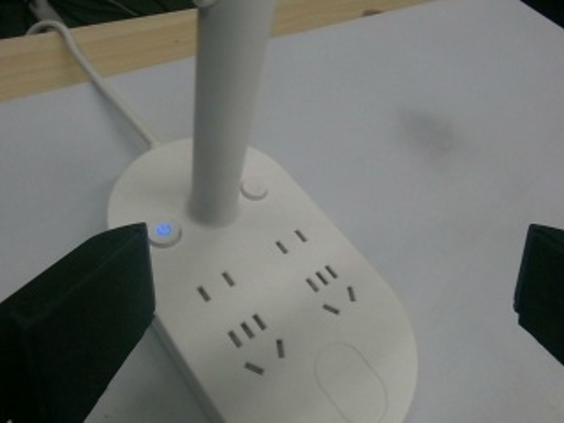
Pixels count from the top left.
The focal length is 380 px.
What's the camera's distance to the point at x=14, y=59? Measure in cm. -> Estimated at 29.8 centimeters.
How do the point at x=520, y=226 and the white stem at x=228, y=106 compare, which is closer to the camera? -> Going with the white stem at x=228, y=106.
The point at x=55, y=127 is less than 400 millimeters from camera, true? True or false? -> true
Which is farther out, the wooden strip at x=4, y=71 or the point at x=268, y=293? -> The wooden strip at x=4, y=71 is the more distant one.
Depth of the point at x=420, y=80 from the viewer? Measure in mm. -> 360 millimeters or so.
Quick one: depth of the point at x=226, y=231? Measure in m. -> Looks like 0.188 meters.
